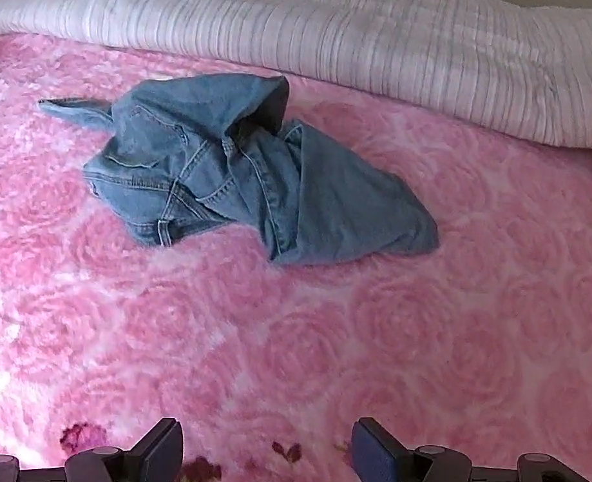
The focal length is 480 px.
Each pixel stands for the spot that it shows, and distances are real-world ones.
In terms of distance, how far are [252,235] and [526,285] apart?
0.366m

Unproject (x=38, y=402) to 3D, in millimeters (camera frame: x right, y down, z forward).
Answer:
(-268, 160, 434)

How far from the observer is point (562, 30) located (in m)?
0.953

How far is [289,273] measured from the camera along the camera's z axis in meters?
0.575

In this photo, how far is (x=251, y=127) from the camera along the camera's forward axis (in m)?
0.578

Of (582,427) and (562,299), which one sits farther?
(562,299)

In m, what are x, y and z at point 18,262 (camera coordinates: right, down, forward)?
(-0.357, 0.017, 0.556)

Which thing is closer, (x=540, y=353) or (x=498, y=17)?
(x=540, y=353)

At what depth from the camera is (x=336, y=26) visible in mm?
843

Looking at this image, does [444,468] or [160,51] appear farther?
[160,51]

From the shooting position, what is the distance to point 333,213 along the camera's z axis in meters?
0.577

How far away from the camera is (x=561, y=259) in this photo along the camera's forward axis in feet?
2.071

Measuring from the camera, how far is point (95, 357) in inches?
18.72

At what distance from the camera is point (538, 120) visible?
0.764 meters

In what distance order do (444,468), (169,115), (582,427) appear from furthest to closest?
(169,115) → (582,427) → (444,468)

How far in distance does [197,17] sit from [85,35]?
284 mm

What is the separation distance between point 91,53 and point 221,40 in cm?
31.5

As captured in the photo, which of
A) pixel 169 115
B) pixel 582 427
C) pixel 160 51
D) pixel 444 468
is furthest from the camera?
pixel 160 51

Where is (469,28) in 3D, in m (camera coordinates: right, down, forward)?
(0.366, -0.460, 0.918)

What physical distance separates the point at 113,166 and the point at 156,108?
9.4cm

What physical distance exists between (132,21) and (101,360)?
751 mm

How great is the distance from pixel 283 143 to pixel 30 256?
0.354 meters

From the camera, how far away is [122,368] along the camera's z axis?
47.0 cm
